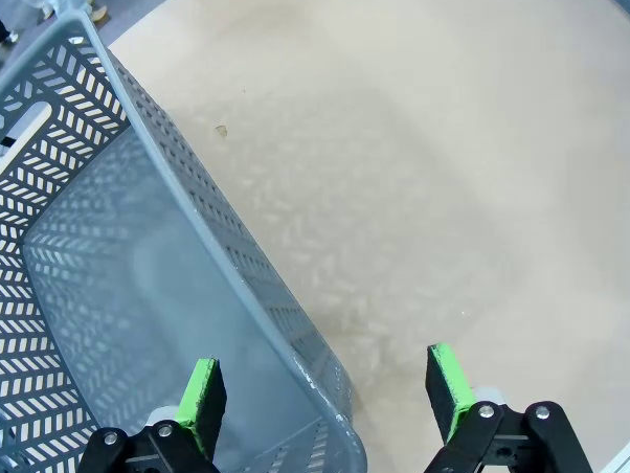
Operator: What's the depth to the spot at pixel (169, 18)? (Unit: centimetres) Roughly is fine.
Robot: Approx. 32 cm.
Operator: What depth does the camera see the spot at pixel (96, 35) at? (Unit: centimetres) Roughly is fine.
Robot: Approx. 16 cm.
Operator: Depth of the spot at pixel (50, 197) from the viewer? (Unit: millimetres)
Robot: Approx. 289 mm.
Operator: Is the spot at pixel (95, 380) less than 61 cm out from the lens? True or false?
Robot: True.
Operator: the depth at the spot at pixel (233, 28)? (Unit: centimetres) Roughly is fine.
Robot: Approx. 30 cm.
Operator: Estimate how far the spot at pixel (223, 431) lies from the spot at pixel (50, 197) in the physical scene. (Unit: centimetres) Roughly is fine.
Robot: Approx. 26 cm.
